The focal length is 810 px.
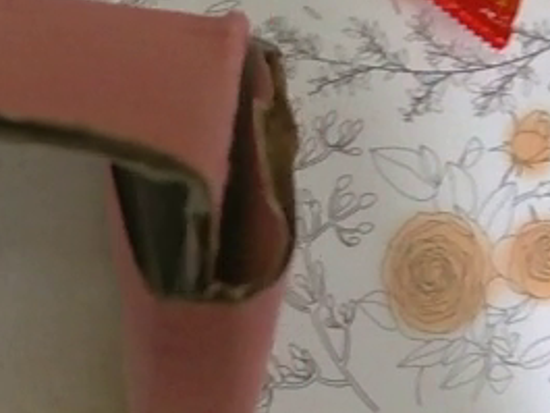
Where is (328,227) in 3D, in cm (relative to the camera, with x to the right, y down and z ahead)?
(1.6, 0.6, 24.9)

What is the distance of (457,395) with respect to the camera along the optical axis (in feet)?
0.884

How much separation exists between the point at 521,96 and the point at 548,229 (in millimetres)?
45

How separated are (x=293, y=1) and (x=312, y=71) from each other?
22 mm

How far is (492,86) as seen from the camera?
10.71 inches

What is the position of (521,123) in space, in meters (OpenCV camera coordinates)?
(0.079, -0.027, 0.277)

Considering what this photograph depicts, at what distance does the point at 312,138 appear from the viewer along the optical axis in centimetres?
24.6

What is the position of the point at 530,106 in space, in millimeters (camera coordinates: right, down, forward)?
(82, -33, 278)

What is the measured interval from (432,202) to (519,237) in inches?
1.38

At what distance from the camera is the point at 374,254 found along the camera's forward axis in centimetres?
25.6

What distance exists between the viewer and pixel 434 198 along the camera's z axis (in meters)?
0.264

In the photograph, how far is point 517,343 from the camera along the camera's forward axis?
278 millimetres

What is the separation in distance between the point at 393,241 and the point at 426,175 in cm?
2.4

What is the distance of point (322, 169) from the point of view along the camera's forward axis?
24.8cm

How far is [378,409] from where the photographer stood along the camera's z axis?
258 millimetres

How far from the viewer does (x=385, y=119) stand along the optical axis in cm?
25.6
